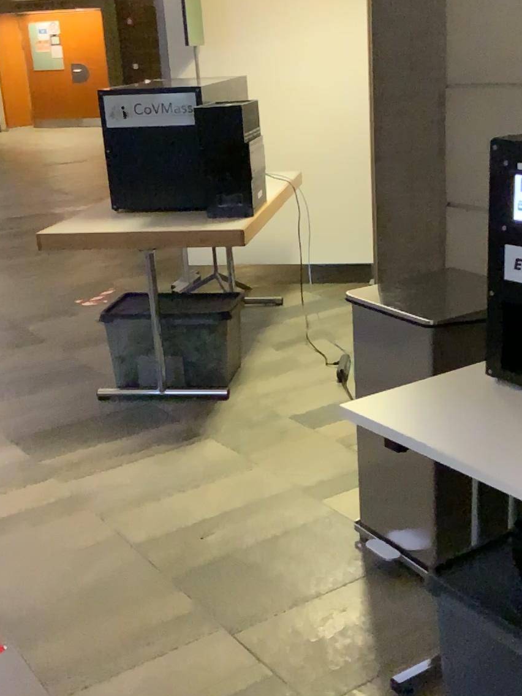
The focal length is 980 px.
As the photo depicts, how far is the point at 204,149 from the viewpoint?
4.10 meters

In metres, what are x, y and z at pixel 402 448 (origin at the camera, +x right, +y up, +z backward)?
(0.28, -0.20, -1.95)

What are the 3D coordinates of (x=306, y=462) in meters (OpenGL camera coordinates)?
(0.16, -0.41, -3.47)

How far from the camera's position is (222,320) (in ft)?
14.8

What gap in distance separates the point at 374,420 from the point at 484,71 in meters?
1.58

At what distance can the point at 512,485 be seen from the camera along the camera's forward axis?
1.64 metres

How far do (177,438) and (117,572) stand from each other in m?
0.97

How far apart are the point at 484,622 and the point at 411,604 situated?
26.8 inches

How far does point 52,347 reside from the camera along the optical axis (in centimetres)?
488

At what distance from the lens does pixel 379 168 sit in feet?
11.1

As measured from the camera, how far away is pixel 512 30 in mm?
2902

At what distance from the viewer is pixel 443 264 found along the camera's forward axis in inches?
133

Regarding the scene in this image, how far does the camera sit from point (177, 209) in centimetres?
408

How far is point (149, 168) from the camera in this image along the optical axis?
13.9 ft

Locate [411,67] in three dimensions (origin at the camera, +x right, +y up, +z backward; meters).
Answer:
(0.50, 0.93, -3.20)
